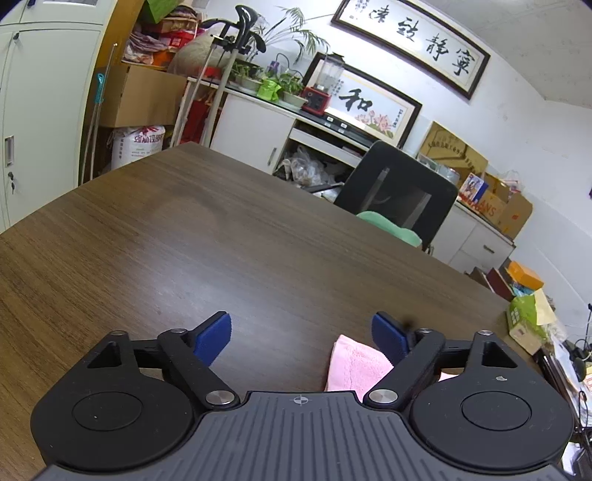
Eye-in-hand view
1. Of the spot at pixel (x=84, y=192) and the spot at pixel (x=335, y=256), which sits deeper in the scene?
(A) the spot at pixel (x=84, y=192) (B) the spot at pixel (x=335, y=256)
B
2. Any idea how far the spot at pixel (x=345, y=63) is from the spot at pixel (x=240, y=322)?
(A) 26 inches (B) 78 inches (C) 45 inches
B
3. Is the spot at pixel (x=191, y=138) or is the spot at pixel (x=475, y=315) the farther one from the camera?
(A) the spot at pixel (x=191, y=138) (B) the spot at pixel (x=475, y=315)
A
4. Could you work out the distance between the spot at pixel (x=84, y=192) and the spot at pixel (x=321, y=332)?
(A) 2 inches (B) 4 inches (C) 13 inches (D) 8 inches
C
5. From where this photo was taken, how far away is the spot at pixel (x=321, y=332)?
(A) 3 inches (B) 11 inches (C) 5 inches
B
6. camera to the spot at pixel (x=240, y=322) distance pls
(A) 16 inches (B) 9 inches (C) 5 inches (D) 3 inches
B
